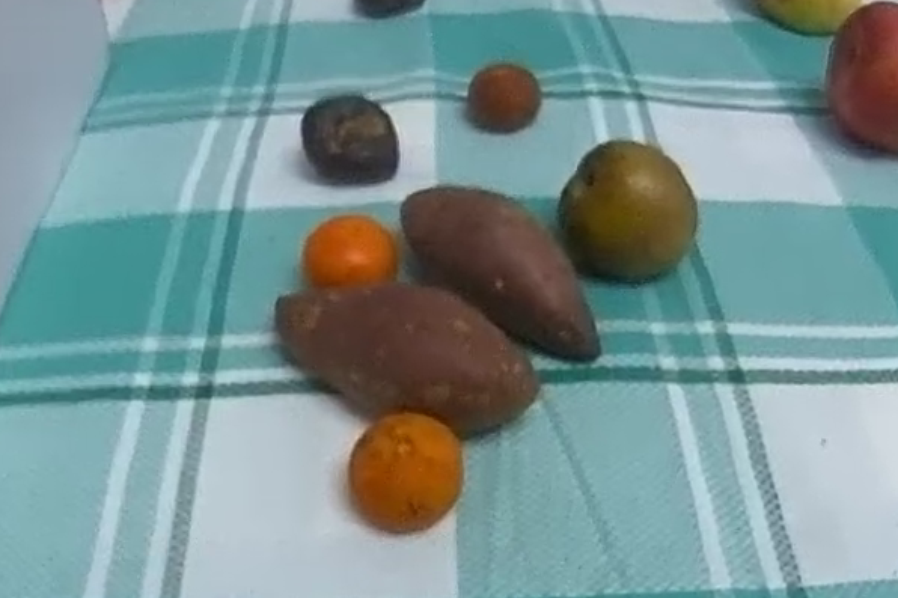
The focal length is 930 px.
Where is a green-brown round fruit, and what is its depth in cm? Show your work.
Location: (630, 214)
Edge pixels: (629, 140), (629, 280)
Apparent span = 280 − 140 = 140 px
True span ≈ 4.8 cm
Distance = focal length × true span / apparent span = 930 × 4.8 / 140 = 31.9 cm
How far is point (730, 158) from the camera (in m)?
0.374
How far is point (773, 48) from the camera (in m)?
0.445
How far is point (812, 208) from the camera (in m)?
0.351
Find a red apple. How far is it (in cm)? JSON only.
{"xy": [889, 65], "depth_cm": 33.9}
